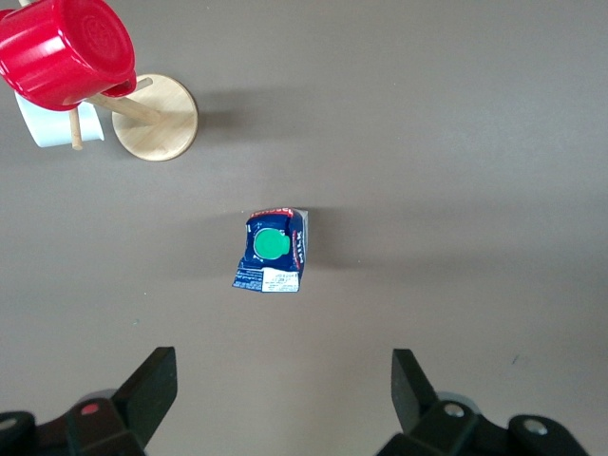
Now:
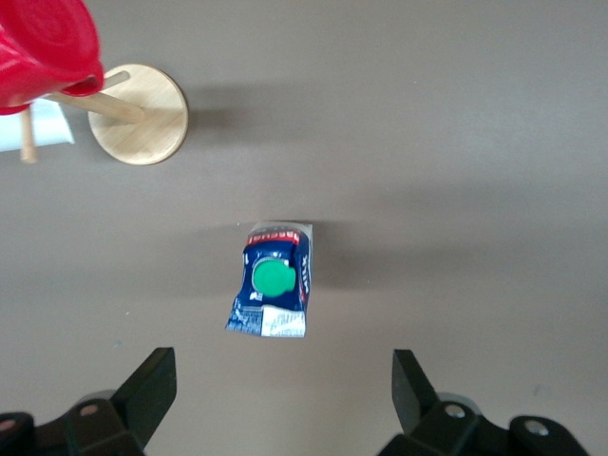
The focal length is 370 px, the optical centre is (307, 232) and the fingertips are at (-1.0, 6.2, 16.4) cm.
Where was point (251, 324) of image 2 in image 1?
[253, 282]
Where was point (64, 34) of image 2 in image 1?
[109, 45]
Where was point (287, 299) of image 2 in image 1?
[283, 262]
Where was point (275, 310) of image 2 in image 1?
[274, 271]
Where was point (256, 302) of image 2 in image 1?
[257, 264]
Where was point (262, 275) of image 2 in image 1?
[262, 241]
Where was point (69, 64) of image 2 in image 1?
[113, 68]
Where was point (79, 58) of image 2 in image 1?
[120, 63]
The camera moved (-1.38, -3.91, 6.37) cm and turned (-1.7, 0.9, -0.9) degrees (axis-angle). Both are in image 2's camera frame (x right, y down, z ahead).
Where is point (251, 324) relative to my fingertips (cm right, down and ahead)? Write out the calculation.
Match in image 1: (253, 282)
Lens distortion: small
Without the rotation = (253, 282) rotated by (1.7, -0.9, 0.9) degrees = (247, 270)
Shift in y = 270 - 324 = -54 px
Pixels from centre = 270 - 232 = 38 px
Depth = (focal length · move down - pixels from centre · move ahead) / shift = (370 · (-3.91) - 38 · 6.37) / (-54) = (-1446.7 - 242.06) / (-54) = -1688.76 / (-54) = 31.3 cm
Right of the camera = (x - centre x) · depth / focal length = (251 - 307) · 31.3 / 370 = -4.7 cm
Down from the camera = (y - centre y) · depth / focal length = (324 - 232) · 31.3 / 370 = 7.8 cm
From the fingertips = (right, down, depth) - fingertips = (-4.7, 7.8, 31.3) - (-1.0, 6.2, 16.4) = (-3.7, 1.6, 14.9) cm
Would the fingertips close on that exact spot? no
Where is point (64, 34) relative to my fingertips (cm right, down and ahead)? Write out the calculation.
Match in image 1: (109, 45)
Lens distortion: small
Without the rotation = (109, 45) rotated by (1.7, -0.9, 0.9) degrees = (101, 26)
Shift in x = 101 - 64 = 37 px
Pixels from centre = 101 - 307 = -206 px
Depth = (focal length · move right - pixels from centre · move ahead) / shift = (370 · (-1.38) - (-206) · 6.37) / 37 = (-510.6 - (-1312.22)) / 37 = 801.62 / 37 = 21.7 cm
Right of the camera ≈ -14.5 cm
Down from the camera ≈ -11.8 cm
From the fingertips = (right, down, depth) - fingertips = (-14.5, -11.8, 21.7) - (-1.0, 6.2, 16.4) = (-13.5, -18.0, 5.3) cm
Would the fingertips close on that exact spot? no
